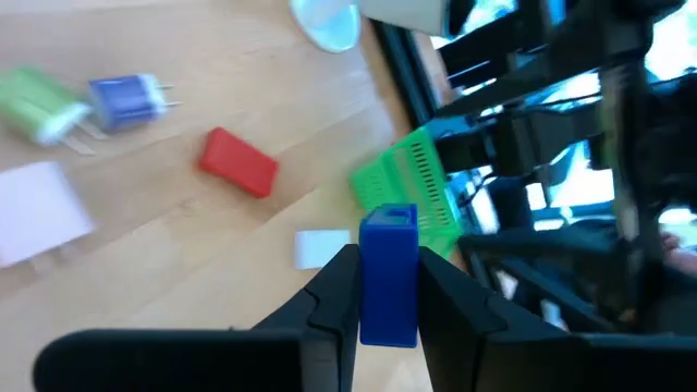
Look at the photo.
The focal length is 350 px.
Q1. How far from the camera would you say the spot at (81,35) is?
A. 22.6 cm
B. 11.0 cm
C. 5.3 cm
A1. A

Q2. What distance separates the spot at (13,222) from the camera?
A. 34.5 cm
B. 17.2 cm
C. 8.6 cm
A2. B

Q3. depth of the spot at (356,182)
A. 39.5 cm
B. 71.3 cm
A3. A

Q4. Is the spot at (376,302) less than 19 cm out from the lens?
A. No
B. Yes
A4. B

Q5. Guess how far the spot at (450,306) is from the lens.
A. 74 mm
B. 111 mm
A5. A

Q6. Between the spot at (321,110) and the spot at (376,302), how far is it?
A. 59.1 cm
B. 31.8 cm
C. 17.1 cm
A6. B

